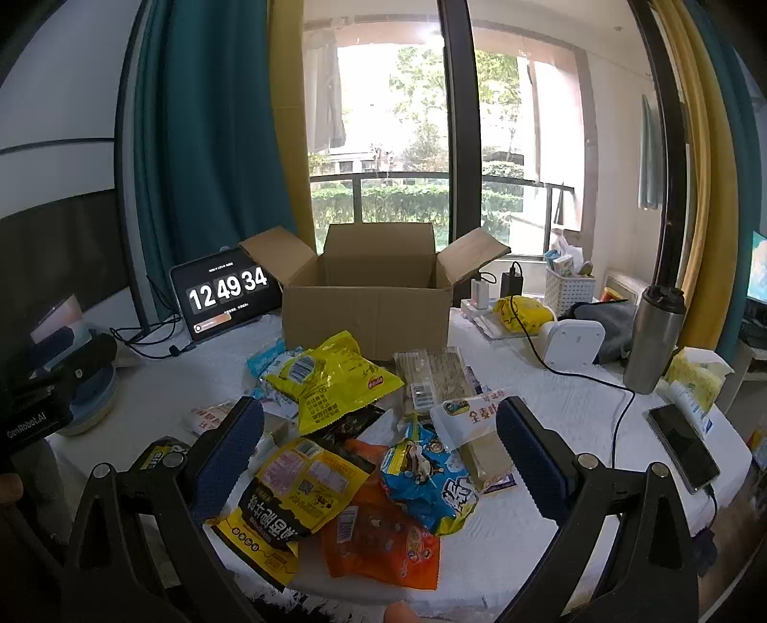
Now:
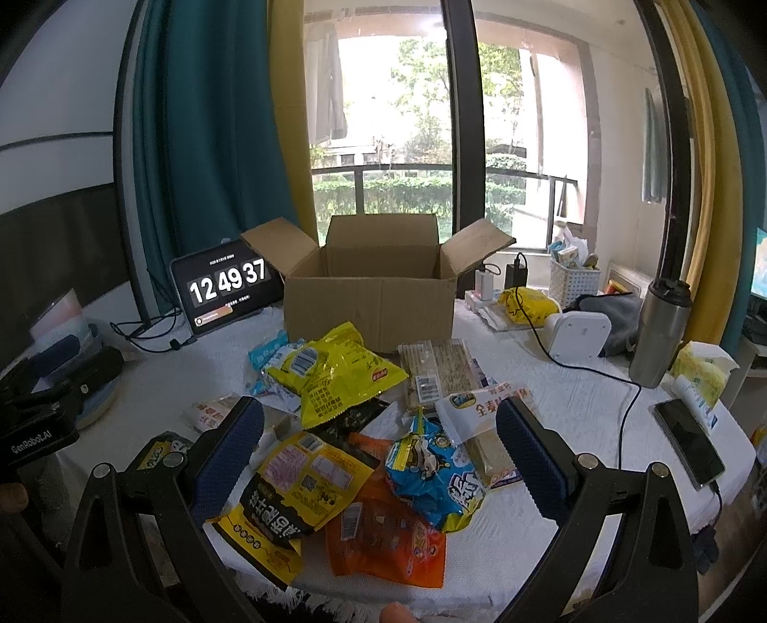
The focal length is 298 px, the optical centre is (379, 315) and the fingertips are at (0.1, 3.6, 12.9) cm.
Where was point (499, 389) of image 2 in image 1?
[493, 396]
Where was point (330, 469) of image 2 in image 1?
[327, 474]
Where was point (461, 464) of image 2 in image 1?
[455, 469]
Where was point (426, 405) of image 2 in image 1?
[421, 412]
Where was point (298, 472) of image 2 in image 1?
[295, 476]
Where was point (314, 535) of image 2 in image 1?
[311, 538]
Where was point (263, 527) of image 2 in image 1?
[261, 530]
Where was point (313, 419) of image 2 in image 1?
[310, 425]
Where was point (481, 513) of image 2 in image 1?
[474, 517]
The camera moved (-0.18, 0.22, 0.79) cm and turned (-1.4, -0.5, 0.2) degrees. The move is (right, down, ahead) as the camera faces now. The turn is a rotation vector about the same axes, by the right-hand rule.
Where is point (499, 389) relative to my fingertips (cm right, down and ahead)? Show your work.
In image 1: (493, 396)
Lens distortion: small
Corrected for the turn = (493, 396) rotated by (1.4, 0.5, -0.2) degrees = (496, 388)
Shift in x = 496 - 499 = -3 px, too small to triangulate
Depth ≈ 28.9 cm
Right of the camera ≈ 12.7 cm
Down from the camera ≈ 7.8 cm
From the fingertips = (right, down, depth) - fingertips = (12.7, 7.8, 28.9) - (0.1, 3.6, 12.9) = (12.6, 4.2, 16.0) cm
Would the fingertips close on that exact spot? no
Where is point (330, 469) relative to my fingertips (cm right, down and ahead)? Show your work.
In image 1: (327, 474)
Lens distortion: too large to triangulate
Depth ≈ 23.0 cm
Right of the camera ≈ -4.2 cm
Down from the camera ≈ 13.3 cm
From the fingertips = (right, down, depth) - fingertips = (-4.2, 13.3, 23.0) - (0.1, 3.6, 12.9) = (-4.3, 9.7, 10.1) cm
Would the fingertips close on that exact spot? no
